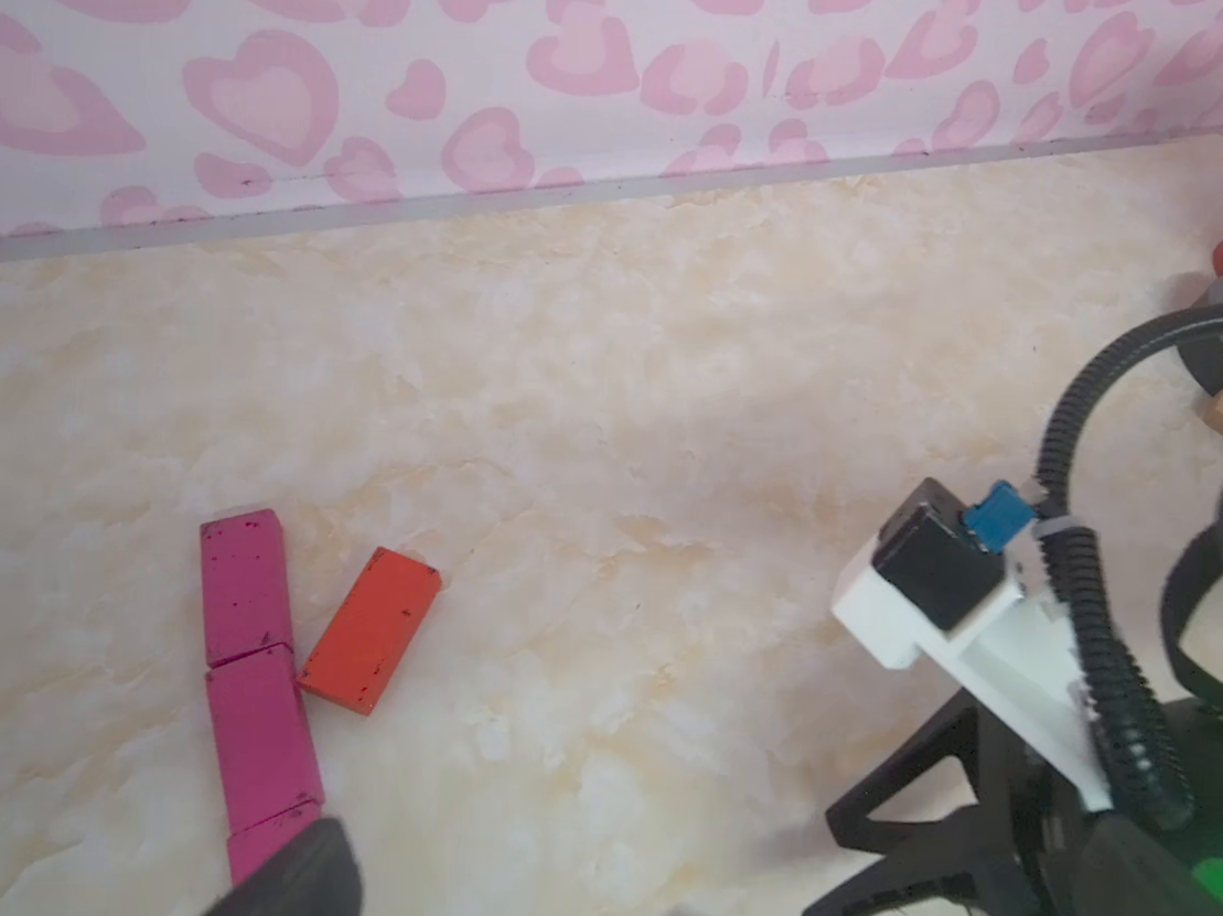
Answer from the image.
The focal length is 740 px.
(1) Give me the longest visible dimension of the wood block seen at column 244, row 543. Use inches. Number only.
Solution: 2.3
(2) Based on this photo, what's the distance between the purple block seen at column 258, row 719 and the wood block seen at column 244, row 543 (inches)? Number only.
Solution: 2.9
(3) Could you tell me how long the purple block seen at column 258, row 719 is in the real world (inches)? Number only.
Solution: 2.3
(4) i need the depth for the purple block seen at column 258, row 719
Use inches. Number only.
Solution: 11.2
